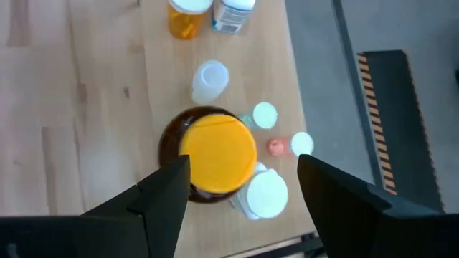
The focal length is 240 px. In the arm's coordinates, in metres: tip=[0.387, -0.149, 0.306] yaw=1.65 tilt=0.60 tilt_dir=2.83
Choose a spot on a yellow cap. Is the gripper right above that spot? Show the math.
Yellow cap: pixel (217, 143)
Where the gripper would land: (232, 169)
Error right in the picture: about -0.009 m
Error up in the picture: about 0.015 m
Picture right, in the arm's axes = (cos(yaw), sin(yaw)) = (cos(1.65), sin(1.65)) = (-0.079, 0.997)
Picture up, in the arm's axes = (-sin(yaw), cos(yaw)) = (-0.997, -0.079)
Move = error right * picture right + error up * picture up = -0.009 * (-0.079, 0.997) + 0.015 * (-0.997, -0.079) = (-0.014, -0.010) m
Goal = tip + move = (0.387, -0.149) + (-0.014, -0.010) = (0.373, -0.159) m
Length of the move = sqrt((-0.014)^2 + (-0.010)^2) = 0.017 m
Lined up (within 0.02 m)? 0.017 < 0.02, so yes
